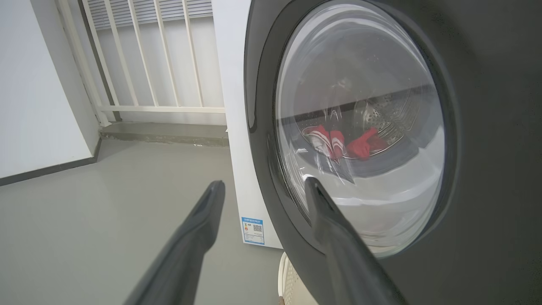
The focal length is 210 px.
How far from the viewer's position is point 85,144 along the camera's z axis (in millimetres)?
1127

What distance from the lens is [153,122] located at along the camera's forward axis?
1453mm

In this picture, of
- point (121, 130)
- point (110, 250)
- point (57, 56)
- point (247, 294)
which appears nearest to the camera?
point (247, 294)

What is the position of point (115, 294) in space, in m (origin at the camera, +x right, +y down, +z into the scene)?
(-0.407, 0.381, 0.515)

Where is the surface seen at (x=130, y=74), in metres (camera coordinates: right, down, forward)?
(-0.833, -0.439, 1.198)

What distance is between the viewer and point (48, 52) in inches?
36.11

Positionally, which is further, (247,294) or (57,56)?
(57,56)

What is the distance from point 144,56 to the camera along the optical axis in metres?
1.11

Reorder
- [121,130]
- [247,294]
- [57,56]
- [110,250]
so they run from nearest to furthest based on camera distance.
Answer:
[247,294] < [110,250] < [57,56] < [121,130]

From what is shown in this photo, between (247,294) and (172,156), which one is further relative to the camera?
(172,156)

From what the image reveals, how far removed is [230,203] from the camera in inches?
32.14

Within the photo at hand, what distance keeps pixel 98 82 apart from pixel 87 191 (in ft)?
2.41

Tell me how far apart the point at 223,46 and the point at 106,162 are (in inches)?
46.96

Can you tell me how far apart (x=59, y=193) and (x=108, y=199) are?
29.3 cm

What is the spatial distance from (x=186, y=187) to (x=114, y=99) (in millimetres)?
867

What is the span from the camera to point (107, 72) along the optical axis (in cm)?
120.0

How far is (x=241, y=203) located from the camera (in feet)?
1.83

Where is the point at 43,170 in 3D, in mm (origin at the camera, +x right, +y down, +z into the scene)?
(-1258, 124, 1077)

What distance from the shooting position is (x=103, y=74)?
4.004ft

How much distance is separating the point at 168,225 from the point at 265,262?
14.87 inches

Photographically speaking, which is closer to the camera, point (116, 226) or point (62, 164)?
point (116, 226)

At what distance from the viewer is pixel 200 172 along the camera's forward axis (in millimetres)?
1046

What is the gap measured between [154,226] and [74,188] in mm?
572
